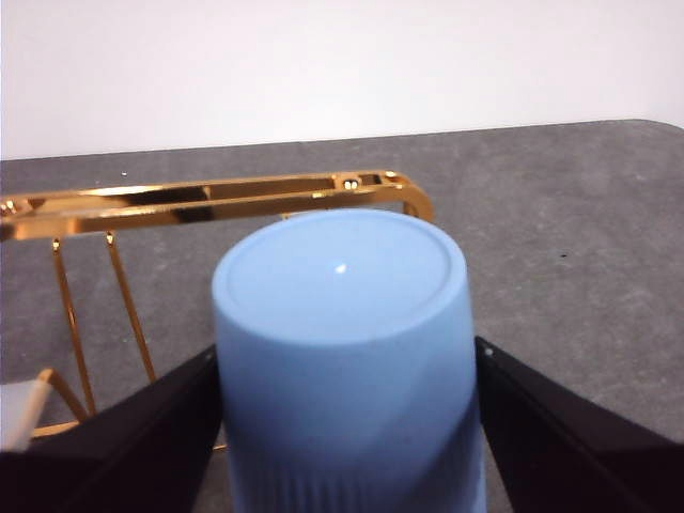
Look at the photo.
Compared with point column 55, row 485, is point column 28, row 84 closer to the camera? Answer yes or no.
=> no
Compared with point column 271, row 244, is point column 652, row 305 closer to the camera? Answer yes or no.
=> no
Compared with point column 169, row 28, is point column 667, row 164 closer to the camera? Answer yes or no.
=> no
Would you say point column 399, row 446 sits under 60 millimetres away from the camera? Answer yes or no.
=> no
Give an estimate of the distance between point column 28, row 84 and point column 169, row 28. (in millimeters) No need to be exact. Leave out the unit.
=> 153
